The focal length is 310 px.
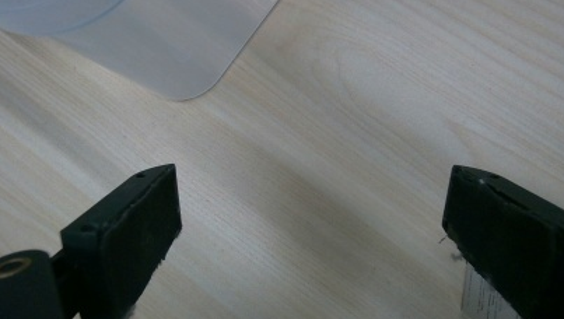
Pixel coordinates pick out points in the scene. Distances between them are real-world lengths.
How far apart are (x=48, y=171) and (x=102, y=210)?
151 mm

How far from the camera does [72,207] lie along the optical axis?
0.18 meters

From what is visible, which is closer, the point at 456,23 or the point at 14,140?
the point at 456,23

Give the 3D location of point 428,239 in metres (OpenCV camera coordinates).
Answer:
(0.076, 0.042, 0.156)

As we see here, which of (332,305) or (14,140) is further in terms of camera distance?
(14,140)

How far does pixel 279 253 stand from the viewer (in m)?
0.16

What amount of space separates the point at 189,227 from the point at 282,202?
0.05 meters

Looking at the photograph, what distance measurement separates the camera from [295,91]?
17.0 centimetres

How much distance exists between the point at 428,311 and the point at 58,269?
6.36 inches

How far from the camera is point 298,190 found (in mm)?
165

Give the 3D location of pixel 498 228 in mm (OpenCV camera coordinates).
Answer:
(53, 17, 73)

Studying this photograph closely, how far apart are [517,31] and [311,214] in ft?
0.48

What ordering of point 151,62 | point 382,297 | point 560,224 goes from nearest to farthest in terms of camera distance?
point 560,224 → point 382,297 → point 151,62

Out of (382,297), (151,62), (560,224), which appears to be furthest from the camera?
(151,62)

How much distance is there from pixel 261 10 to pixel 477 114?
0.435 feet

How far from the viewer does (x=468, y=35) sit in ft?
0.53

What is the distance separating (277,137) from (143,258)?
0.11m

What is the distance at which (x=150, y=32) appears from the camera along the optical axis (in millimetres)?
181

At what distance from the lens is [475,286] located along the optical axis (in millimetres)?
152

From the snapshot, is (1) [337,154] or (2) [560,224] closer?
(2) [560,224]

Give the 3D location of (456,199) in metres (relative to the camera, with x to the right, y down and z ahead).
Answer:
(0.051, 0.012, 0.088)

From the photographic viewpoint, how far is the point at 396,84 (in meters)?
0.16

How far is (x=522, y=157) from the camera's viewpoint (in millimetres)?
155
